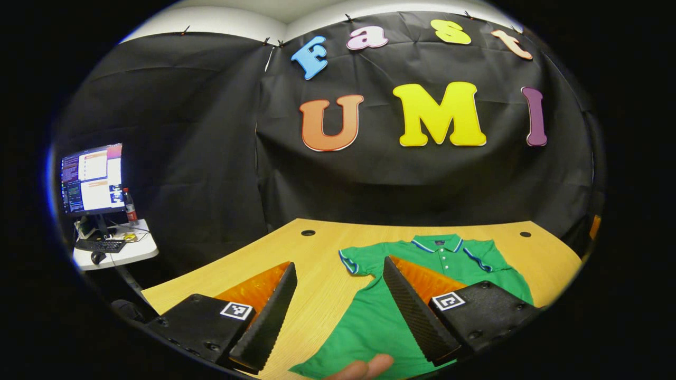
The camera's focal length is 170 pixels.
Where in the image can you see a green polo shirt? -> (369, 316)
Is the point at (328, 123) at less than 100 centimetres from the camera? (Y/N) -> Y
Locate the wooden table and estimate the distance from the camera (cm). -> (317, 248), 47.9 centimetres
